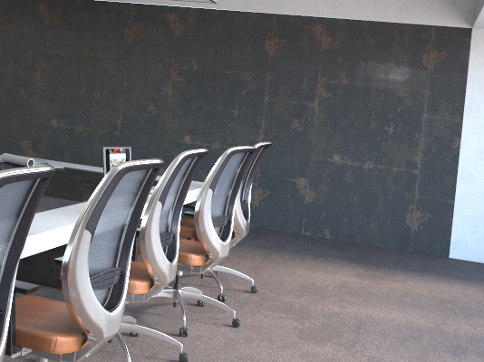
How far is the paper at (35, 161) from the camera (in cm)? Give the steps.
Endpoints: (0, 157), (64, 167)
Physical span ≈ 52.0 cm
Span in the image = √((64 - 0)² + (167 - 157)²) = 65 px
Focal length ≈ 800 px
Depth = focal length · physical span / span in the image = 800 · 52.0 / 65 = 640.0 cm
